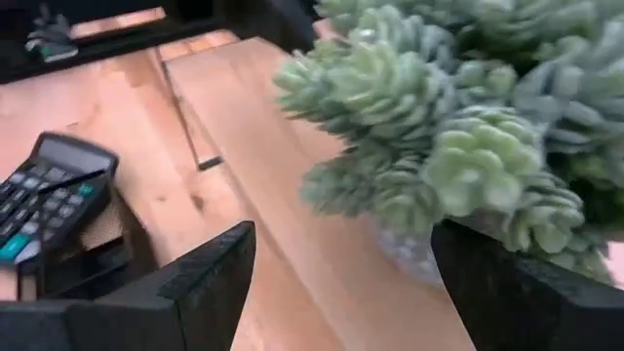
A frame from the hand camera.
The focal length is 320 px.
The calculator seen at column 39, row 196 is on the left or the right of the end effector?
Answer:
Left, I think.
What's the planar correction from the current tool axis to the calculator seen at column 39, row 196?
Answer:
Move 12.3 in to the left and 3.3 in down.
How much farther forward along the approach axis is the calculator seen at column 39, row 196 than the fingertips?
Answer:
It's 8.5 in.
